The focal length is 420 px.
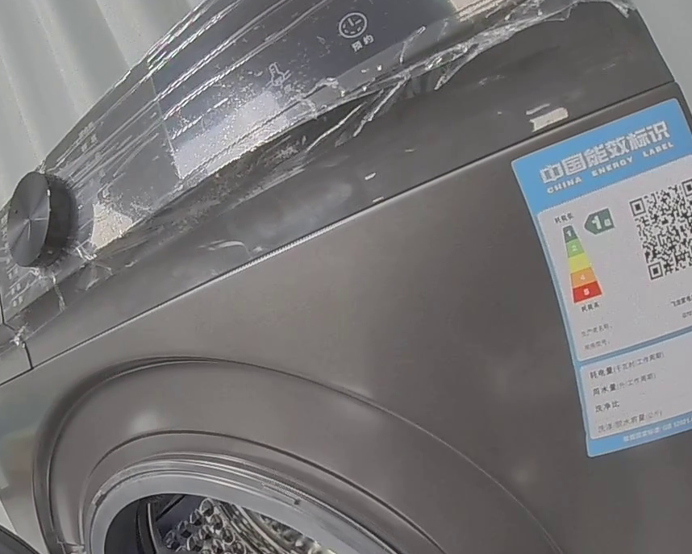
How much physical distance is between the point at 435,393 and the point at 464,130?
0.317 ft

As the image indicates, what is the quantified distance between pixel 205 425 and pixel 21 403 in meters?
0.182

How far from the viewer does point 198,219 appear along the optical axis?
7.11 inches

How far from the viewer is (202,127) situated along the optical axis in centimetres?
17.1

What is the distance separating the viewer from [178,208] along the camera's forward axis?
17.9 centimetres

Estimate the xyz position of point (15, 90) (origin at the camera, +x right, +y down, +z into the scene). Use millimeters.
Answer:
(-799, -534, 828)

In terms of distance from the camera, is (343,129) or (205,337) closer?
(343,129)

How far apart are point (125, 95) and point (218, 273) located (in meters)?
0.109

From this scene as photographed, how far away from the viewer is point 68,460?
0.850ft

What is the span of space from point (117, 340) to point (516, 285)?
196 millimetres

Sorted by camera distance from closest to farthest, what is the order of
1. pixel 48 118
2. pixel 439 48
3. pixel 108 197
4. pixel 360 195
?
pixel 439 48, pixel 360 195, pixel 108 197, pixel 48 118

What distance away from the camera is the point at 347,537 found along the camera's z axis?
192mm

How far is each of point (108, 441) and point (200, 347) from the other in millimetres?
128

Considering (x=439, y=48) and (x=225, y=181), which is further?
(x=225, y=181)

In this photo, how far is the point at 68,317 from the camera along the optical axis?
0.711 feet

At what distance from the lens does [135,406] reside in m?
0.228

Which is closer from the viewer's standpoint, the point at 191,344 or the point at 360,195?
the point at 360,195

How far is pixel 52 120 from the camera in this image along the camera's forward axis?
805 millimetres

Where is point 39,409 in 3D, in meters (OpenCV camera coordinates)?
(-0.226, 0.099, 0.247)

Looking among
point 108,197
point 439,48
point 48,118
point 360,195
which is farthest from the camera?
point 48,118

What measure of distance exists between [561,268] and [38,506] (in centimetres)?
42.9

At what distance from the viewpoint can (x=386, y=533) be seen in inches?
7.53

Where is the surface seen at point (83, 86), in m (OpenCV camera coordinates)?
(-0.525, -0.440, 0.756)
